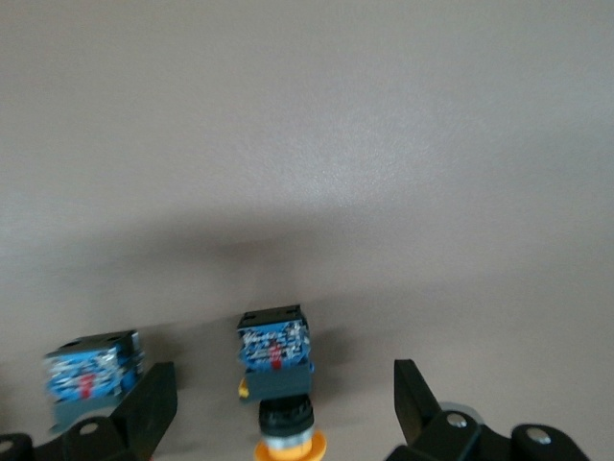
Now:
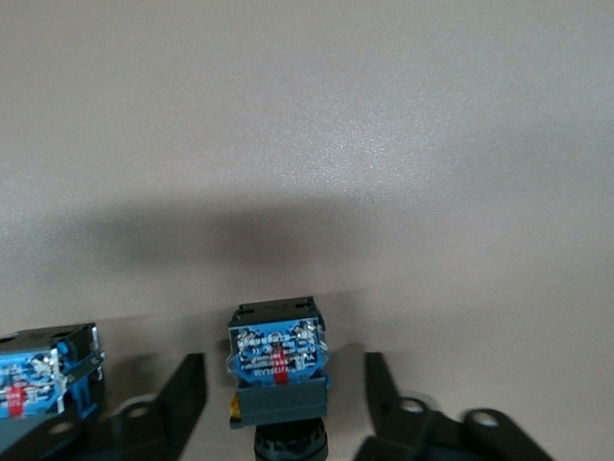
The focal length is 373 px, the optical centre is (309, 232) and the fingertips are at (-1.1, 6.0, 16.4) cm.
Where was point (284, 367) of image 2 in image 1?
[278, 356]
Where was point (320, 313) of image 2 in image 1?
[305, 316]
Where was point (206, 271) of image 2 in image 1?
[219, 287]
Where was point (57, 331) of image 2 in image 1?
[109, 337]
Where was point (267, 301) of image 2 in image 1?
[265, 309]
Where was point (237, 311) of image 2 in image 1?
[243, 317]
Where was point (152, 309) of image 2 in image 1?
[179, 318]
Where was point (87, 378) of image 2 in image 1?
[132, 371]
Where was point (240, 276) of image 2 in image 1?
[246, 287]
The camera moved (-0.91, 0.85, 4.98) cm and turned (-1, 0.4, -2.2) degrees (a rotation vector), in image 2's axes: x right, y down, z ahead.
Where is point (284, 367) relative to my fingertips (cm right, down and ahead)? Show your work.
In image 1: (278, 356)
Lens distortion: small
Without the rotation = (278, 356) rotated by (1, -0.4, 2.2) degrees = (271, 348)
Shift in y = 348 − 367 = -19 px
Pixels from centre = 348 − 232 = 116 px
Depth = (focal length × move down − pixels from centre × move ahead) / shift = (373 × 0.85 − 116 × 4.98) / (-19) = (317.05 − 577.68) / (-19) = -260.63 / (-19) = 13.7 cm
Right of the camera = (x − centre x) × depth / focal length = (284 − 309) × 13.7 / 373 = -0.9 cm
Down from the camera = (y − centre y) × depth / focal length = (367 − 232) × 13.7 / 373 = 5.0 cm
From the fingertips = (right, down, depth) − fingertips = (-0.9, 5.0, 13.7) − (-1.1, 6.0, 16.4) = (0.2, -1.0, -2.7) cm
Between the fingers? maybe
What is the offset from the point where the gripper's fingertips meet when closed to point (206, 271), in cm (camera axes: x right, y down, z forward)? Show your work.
In image 1: (219, 287)
Lens distortion: small
Without the rotation = (219, 287) rotated by (1, -0.4, 2.2) degrees = (215, 277)
Shift in x = 215 − 206 = 9 px, too small to triangulate
Depth by eye ≈ 15.7 cm
Right of the camera = (x − centre x) × depth / focal length = (206 − 309) × 15.7 / 373 = -4.3 cm
Down from the camera = (y − centre y) × depth / focal length = (271 − 232) × 15.7 / 373 = 1.6 cm
From the fingertips = (right, down, depth) − fingertips = (-4.3, 1.6, 15.7) − (-1.1, 6.0, 16.4) = (-3.2, -4.4, -0.7) cm
Between the fingers? no
